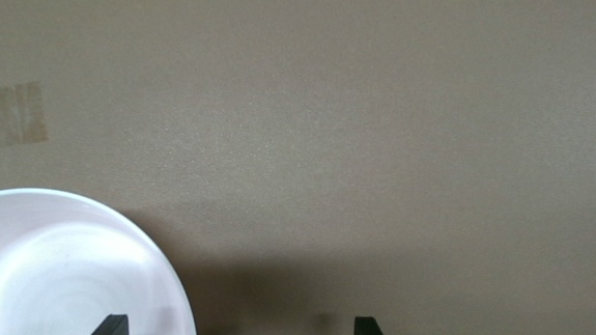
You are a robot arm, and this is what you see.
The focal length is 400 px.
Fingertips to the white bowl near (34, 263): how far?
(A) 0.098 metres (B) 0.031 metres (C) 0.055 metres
(A)
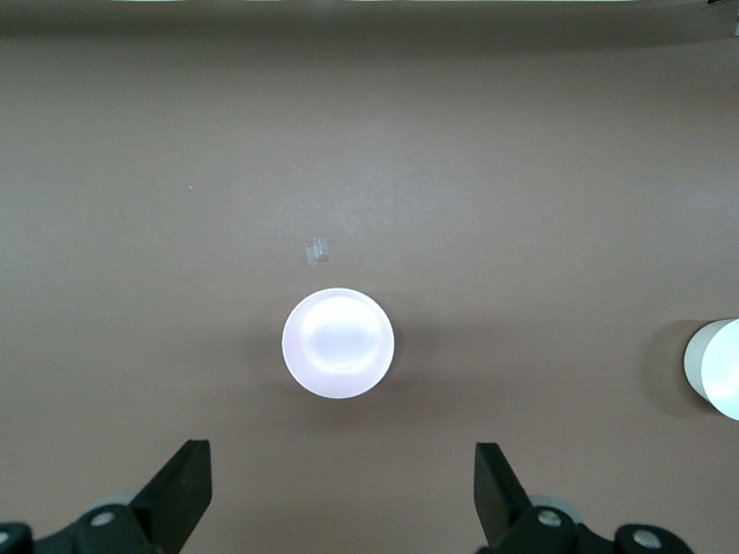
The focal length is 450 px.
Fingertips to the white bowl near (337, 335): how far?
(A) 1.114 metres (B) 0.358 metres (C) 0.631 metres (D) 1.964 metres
(B)
